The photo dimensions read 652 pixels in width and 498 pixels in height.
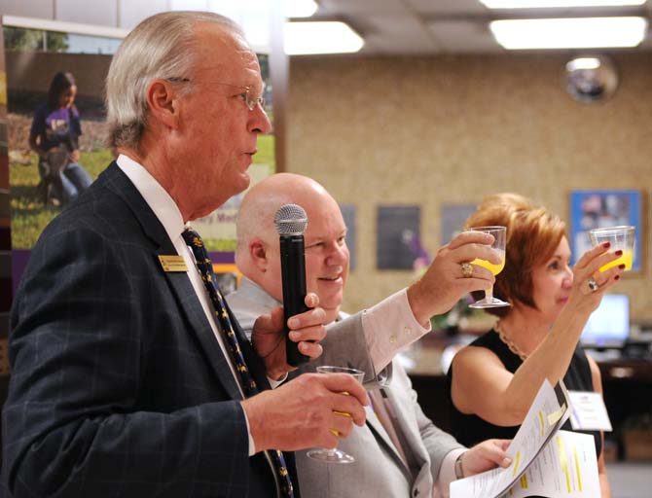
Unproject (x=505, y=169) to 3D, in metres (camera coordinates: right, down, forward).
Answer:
(1.73, -0.77, 8.54)

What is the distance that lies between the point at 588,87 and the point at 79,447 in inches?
312

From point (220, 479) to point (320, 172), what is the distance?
770 centimetres

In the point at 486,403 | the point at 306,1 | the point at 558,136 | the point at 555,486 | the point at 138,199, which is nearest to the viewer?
the point at 138,199

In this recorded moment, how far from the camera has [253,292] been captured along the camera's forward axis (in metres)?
2.14

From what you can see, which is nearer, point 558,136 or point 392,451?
point 392,451

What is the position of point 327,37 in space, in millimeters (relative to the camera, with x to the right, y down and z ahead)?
(13, -1839, 7688)

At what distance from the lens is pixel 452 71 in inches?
339

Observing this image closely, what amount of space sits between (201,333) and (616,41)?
23.3 ft

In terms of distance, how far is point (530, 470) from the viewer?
1894mm

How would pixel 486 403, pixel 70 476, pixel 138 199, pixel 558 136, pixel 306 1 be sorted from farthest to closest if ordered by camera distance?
pixel 558 136, pixel 306 1, pixel 486 403, pixel 138 199, pixel 70 476

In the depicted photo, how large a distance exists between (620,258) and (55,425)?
1406mm

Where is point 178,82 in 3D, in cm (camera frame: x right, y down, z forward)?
(-25, -28, 149)

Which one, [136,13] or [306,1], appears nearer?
[136,13]

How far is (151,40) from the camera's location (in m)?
1.51

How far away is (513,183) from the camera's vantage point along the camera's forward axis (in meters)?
8.55

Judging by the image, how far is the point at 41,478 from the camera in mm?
1196

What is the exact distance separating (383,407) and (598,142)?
6826 mm

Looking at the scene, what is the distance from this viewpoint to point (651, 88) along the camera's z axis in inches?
327

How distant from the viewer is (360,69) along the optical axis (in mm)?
8773

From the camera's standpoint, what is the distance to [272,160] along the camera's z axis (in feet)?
8.57

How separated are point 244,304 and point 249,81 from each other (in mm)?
699

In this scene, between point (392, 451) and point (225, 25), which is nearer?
point (225, 25)
